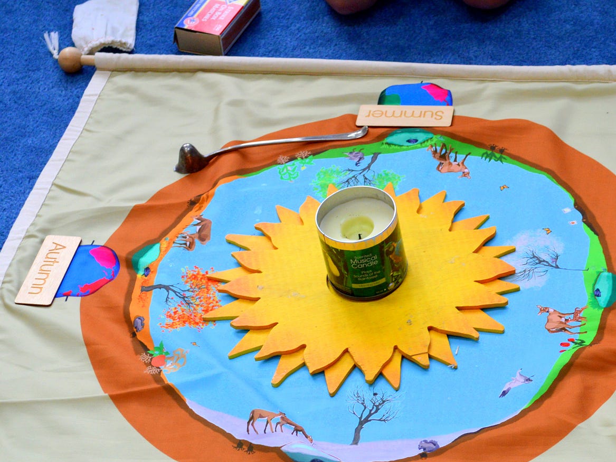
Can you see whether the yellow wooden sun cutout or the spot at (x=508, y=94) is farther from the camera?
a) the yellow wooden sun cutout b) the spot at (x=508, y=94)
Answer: b
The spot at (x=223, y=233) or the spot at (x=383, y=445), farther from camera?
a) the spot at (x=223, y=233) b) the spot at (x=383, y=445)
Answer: a
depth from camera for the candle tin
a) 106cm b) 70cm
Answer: a
